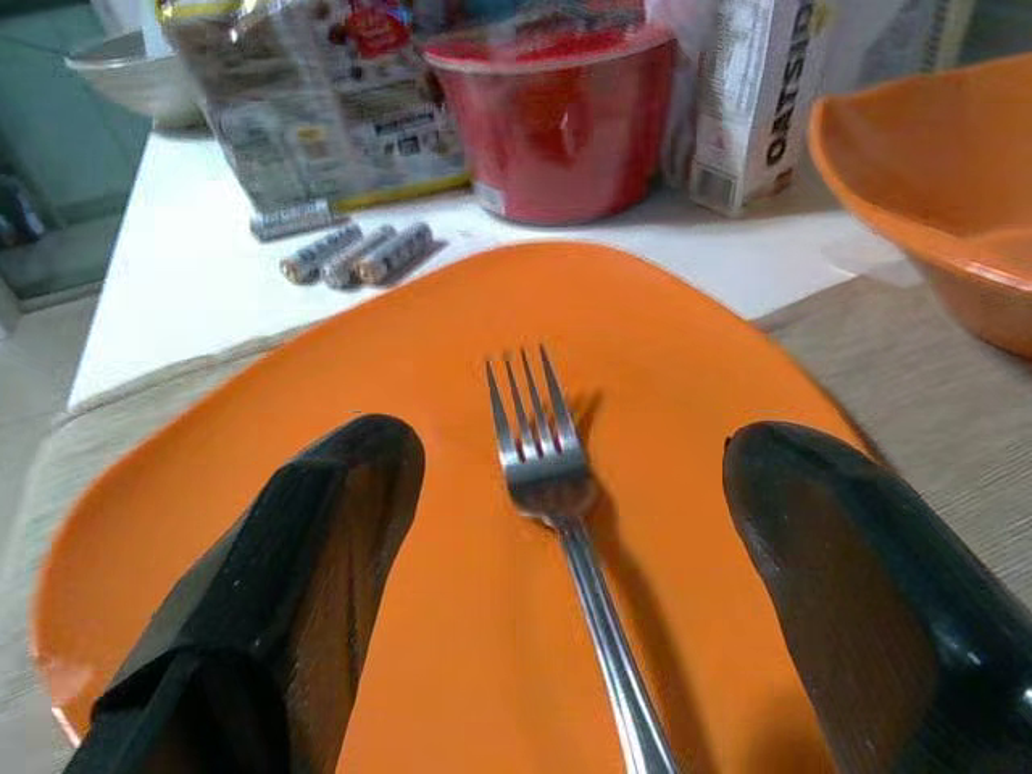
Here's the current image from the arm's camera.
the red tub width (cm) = 9.9
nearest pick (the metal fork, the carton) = metal fork
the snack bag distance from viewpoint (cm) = 33.1
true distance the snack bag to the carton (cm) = 20.9
